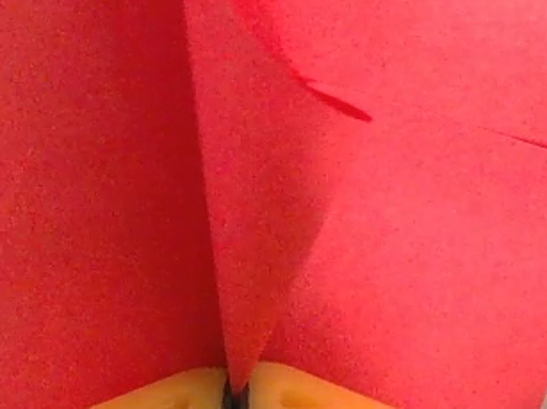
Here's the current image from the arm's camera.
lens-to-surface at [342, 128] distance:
8.1 cm.
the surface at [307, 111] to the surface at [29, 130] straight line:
3.0 cm.
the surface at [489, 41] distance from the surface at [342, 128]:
2.1 cm.
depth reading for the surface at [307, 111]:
7.7 cm.
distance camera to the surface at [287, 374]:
8.7 cm.
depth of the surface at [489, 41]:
8.3 cm.
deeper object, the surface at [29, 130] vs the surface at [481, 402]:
The surface at [481, 402].
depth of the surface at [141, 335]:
8.4 cm.
